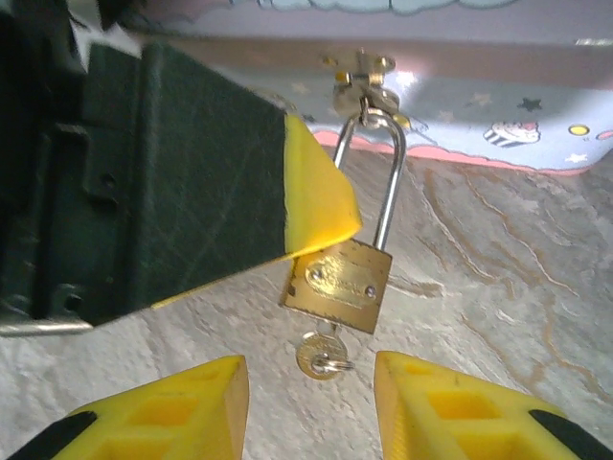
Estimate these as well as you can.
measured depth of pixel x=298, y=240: 0.088 meters
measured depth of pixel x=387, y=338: 0.149 meters
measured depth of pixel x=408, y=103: 0.126 meters
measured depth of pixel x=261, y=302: 0.166 meters
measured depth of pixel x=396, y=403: 0.073 meters
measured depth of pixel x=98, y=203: 0.071 meters
